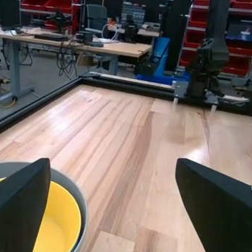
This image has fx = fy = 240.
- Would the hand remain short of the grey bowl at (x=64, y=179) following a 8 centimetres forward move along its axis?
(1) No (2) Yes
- (2) Yes
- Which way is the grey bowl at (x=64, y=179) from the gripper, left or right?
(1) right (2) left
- (2) left
